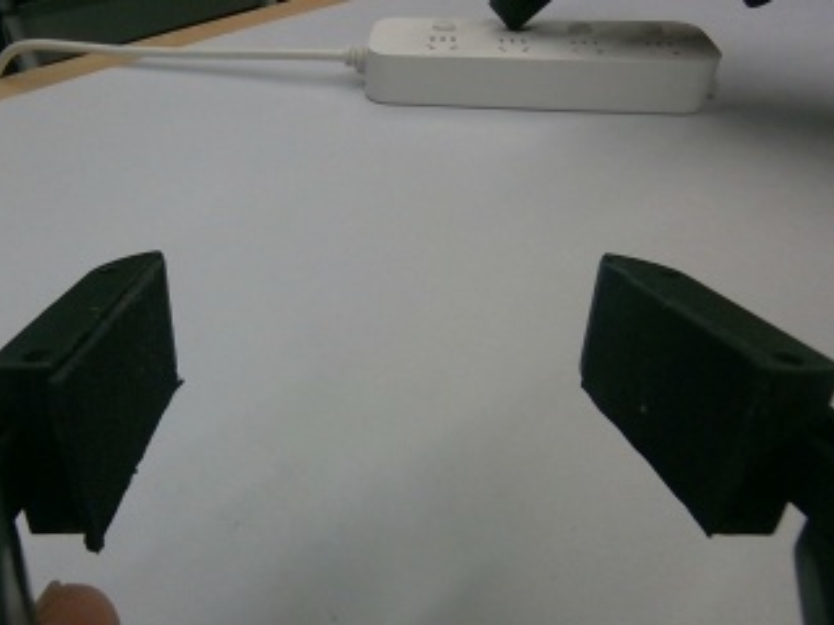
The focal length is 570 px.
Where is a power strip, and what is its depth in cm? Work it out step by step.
Position in the image: (564, 66)
Opposite edges: (366, 62), (715, 67)
Size in pixels = sqrt((715 - 366)^2 + (67 - 62)^2) = 349 px
Physical size: about 19.7 cm
Distance = focal length * physical size / size in pixels = 570 * 19.7 / 349 = 32.2 cm
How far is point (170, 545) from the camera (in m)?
0.165
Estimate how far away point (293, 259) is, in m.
0.256
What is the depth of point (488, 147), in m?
0.319
